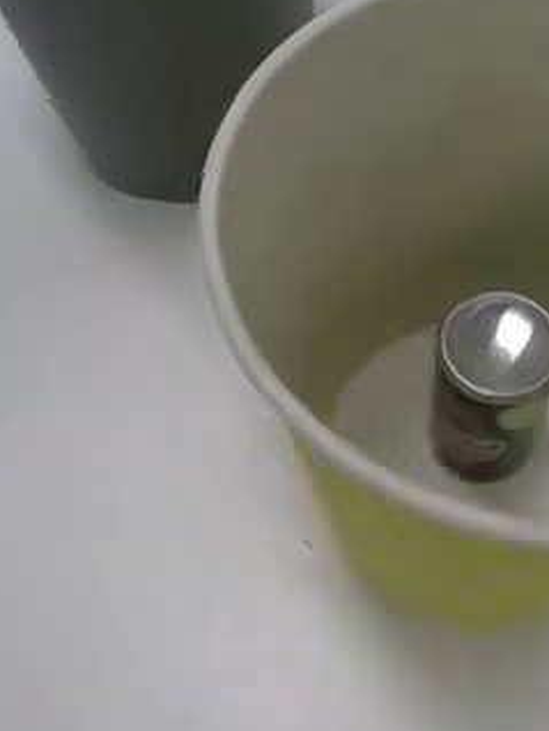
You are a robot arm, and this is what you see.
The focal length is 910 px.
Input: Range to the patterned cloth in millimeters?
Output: not in view
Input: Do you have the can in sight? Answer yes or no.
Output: yes
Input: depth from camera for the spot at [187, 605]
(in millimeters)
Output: 444
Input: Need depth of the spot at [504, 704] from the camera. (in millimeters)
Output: 415
